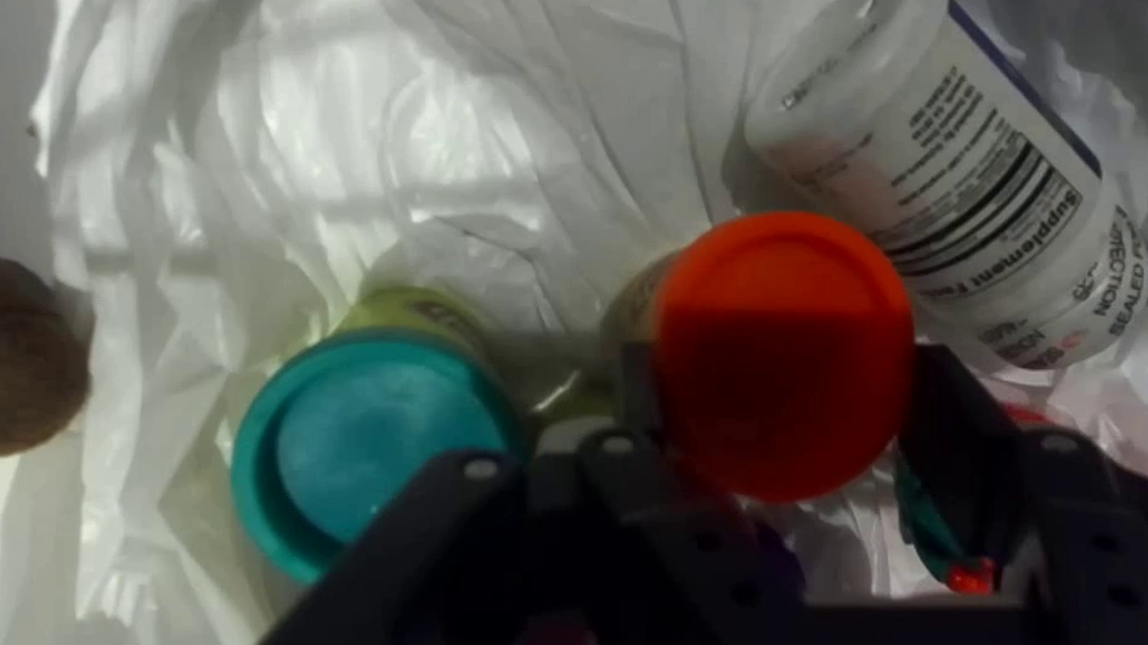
* **point-to-point distance the white bottle at pixel <948, 174>–the green tub at pixel <365, 441>:** 0.114 meters
* **the red-lidded tub at pixel <784, 320> real width:** 0.046 meters
